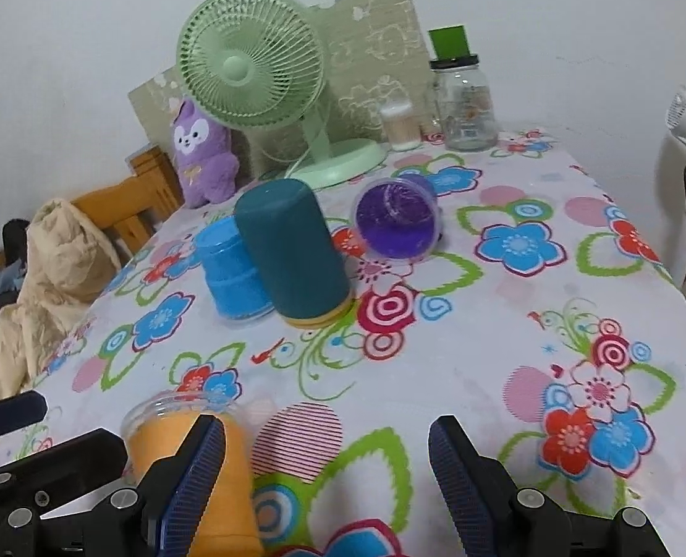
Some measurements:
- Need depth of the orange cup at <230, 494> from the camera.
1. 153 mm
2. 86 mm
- 1.
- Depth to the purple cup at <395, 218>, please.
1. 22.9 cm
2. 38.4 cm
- 2.
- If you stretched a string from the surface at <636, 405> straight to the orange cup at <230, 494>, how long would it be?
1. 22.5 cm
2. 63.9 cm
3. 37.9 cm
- 1.
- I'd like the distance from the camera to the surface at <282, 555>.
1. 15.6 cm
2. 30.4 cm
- 1.
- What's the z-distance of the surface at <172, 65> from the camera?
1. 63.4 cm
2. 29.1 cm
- 1.
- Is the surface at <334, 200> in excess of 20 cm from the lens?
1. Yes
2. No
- 1.
